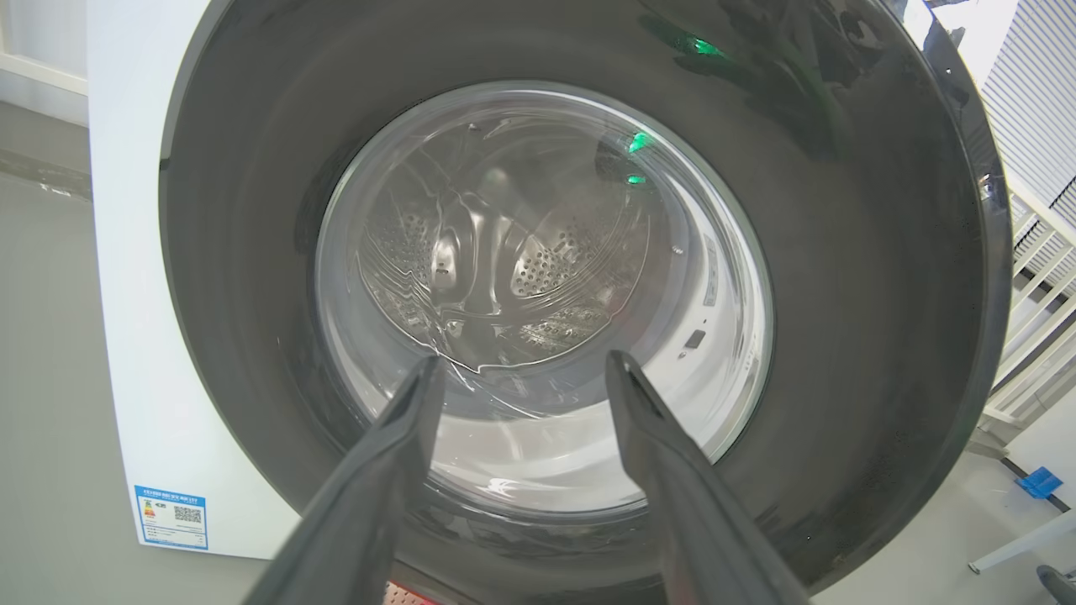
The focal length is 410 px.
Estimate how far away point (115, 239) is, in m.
0.256
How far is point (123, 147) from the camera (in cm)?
23.0
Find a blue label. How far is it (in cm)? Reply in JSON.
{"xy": [171, 518], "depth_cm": 40.0}
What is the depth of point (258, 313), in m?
0.274
